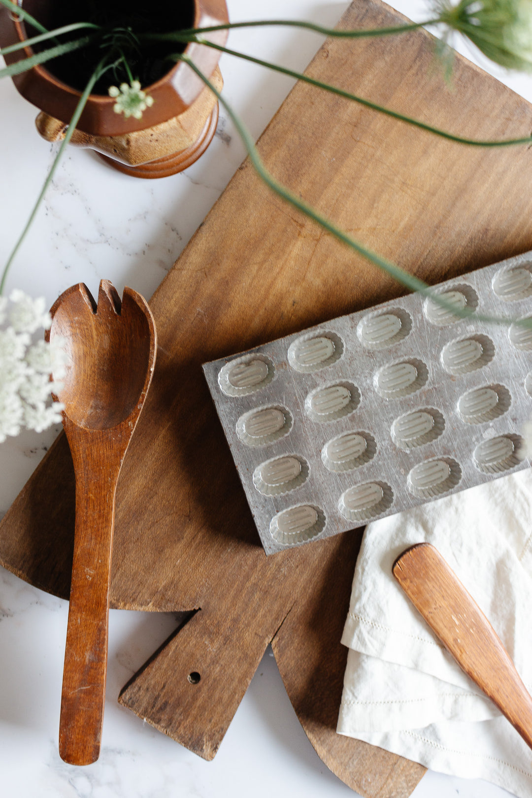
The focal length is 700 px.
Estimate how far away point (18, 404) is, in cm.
26.4
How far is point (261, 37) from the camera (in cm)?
45.5
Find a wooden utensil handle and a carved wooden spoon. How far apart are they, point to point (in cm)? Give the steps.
Wooden utensil handle: pixel (87, 611), depth ≈ 41.2 cm
Carved wooden spoon: pixel (98, 464), depth ≈ 41.4 cm
Gap in the image plane ≈ 8.6 cm
Depth gap = 41.4 − 41.2 = 0.2 cm
Distance = √(gap in the image plane² + depth gap²) = √(8.6² + 0.2²) = 8.6 cm
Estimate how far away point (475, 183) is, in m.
0.444
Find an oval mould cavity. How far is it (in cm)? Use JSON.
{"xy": [315, 352], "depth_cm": 43.9}
